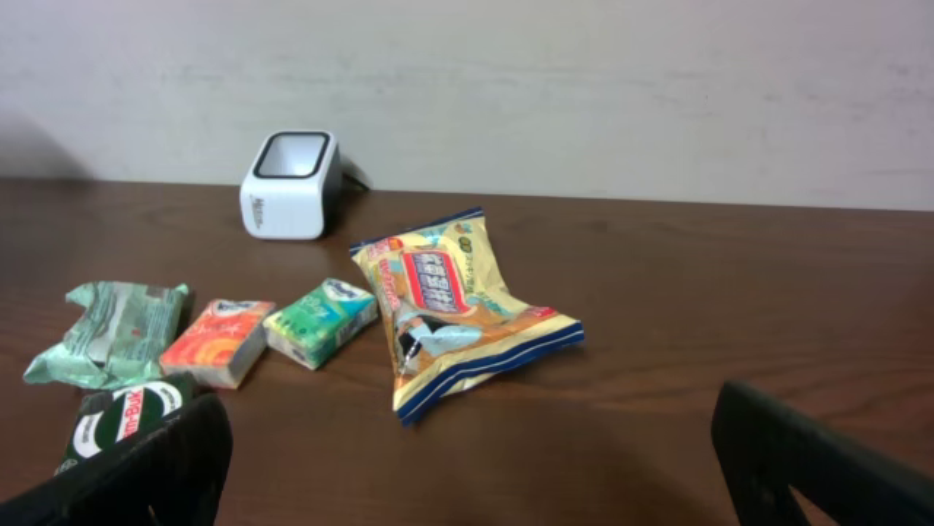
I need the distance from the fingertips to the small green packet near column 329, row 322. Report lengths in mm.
Around 265 mm to the small green packet near column 329, row 322.
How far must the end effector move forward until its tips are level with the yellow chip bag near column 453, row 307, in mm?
Approx. 230 mm.
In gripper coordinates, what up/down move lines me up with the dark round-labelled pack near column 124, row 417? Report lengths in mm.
The up/down offset of the dark round-labelled pack near column 124, row 417 from the tool axis, in the end effector's frame, is 128 mm down.
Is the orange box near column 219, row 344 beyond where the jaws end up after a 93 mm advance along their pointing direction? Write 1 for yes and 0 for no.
1
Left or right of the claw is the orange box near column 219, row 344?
I'm going with left.
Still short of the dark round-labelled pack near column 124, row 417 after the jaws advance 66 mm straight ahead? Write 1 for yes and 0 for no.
1
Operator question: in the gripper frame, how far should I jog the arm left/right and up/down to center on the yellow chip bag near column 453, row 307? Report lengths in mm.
In the tool frame, pointing the fingers straight at the yellow chip bag near column 453, row 307 calls for a shift of 8 mm left and 104 mm down.
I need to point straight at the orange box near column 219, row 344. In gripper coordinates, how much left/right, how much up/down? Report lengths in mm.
To center the orange box near column 219, row 344 on the tool axis, the gripper moves 167 mm left and 113 mm down.
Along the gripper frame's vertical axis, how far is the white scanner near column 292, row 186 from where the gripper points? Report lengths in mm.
The up/down offset of the white scanner near column 292, row 186 from the tool axis, in the tool frame, is 60 mm down.
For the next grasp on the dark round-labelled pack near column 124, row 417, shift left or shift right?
Left.
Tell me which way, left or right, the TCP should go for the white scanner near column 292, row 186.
Left, judging by the image.
